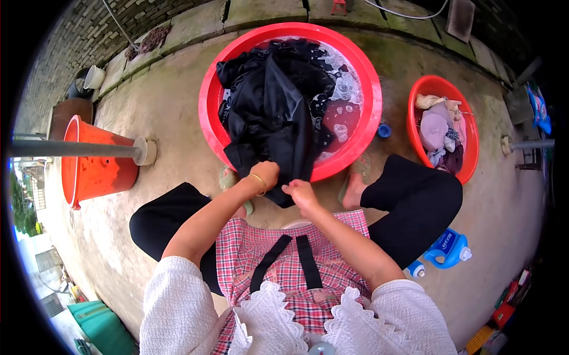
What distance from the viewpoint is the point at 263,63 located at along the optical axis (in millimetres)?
629

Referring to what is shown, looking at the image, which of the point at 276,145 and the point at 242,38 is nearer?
the point at 276,145

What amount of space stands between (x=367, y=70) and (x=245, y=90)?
0.49 meters

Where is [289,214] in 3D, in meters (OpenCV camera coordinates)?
(0.001, 0.168, 0.793)

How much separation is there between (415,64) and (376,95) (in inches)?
24.02

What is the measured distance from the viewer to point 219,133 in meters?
0.67

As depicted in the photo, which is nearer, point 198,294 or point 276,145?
point 198,294

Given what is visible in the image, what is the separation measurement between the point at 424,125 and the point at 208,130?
2.986 ft

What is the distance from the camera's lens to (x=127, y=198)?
86.2 cm

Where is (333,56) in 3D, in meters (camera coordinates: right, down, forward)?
(0.196, -0.526, 0.659)

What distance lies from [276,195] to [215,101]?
1.589 feet

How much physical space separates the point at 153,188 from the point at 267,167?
0.82 metres

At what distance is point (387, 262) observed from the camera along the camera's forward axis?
0.927 ft

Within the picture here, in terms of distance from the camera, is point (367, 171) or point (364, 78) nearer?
point (364, 78)

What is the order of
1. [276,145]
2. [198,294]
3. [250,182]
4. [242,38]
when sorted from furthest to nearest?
1. [242,38]
2. [276,145]
3. [250,182]
4. [198,294]

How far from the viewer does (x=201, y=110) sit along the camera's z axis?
2.041 ft

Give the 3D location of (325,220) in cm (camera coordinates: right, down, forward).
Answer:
(8.1, 9.8, 39.0)

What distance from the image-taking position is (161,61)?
85.5 centimetres

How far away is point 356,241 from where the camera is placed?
0.34 m

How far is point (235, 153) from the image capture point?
19.66 inches

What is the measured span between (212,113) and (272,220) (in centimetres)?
52.7

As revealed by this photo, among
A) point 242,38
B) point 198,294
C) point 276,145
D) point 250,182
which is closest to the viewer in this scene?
point 198,294

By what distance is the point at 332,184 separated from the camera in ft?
2.61
